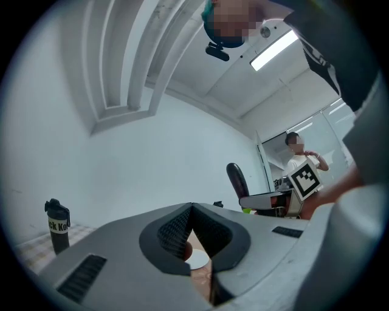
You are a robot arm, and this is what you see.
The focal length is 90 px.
Find the distance between the point at (242, 97) and the eggplant seen at (237, 181). (in feet) Use a full sentence.
Taking depth into account, the point at (242, 97) and the eggplant seen at (237, 181) are 9.8 ft apart.

which is deeper the eggplant seen at (237, 181) or the point at (270, 109)
Use a full sentence.
Comparing how far the eggplant seen at (237, 181) and the point at (270, 109) are from the camera, the farther is the point at (270, 109).

how far the point at (261, 190) from the point at (215, 87)
(in feet) Use a full sentence.
Measured point to point, the point at (261, 190) and the point at (215, 87) are 9.1 ft apart.

Are the camera and the point at (215, 87) less than 3 ft apart? Reply YES or NO.
NO

Estimate the extra distance from the camera to the point at (265, 166) compared with the point at (261, 190). (in feet) Use a full sentence.
The distance from the camera to the point at (265, 166) exceeds that to the point at (261, 190) by 1.3 ft.

Depth check: is the point at (183, 209) in front of the point at (182, 137) from the camera's point of view? Reply YES or NO.
YES

Range to the point at (242, 97) in feet? Use a full sentence.
The camera sees the point at (242, 97) at a depth of 7.5 ft.

